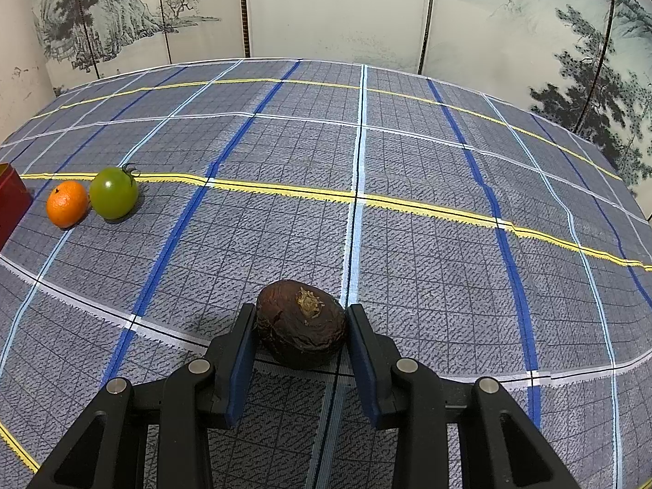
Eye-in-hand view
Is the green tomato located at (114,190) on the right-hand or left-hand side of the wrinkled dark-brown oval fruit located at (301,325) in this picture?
Left.
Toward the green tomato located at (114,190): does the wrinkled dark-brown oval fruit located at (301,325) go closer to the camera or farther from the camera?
Farther.
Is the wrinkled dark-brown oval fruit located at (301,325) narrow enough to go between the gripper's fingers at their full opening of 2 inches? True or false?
True.
